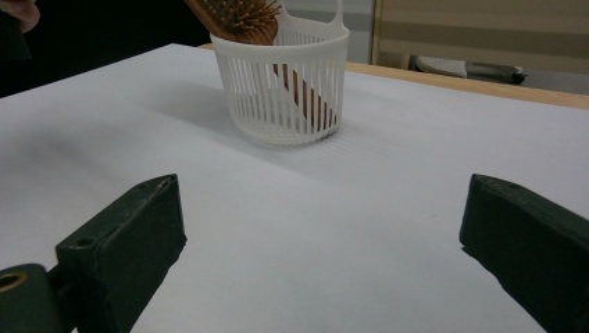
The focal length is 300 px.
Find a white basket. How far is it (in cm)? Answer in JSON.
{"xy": [285, 115], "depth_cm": 27.5}
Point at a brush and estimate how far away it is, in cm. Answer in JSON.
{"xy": [239, 21], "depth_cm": 27.8}
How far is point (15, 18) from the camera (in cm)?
25.8
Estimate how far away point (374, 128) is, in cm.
31.1
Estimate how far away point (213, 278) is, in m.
0.183
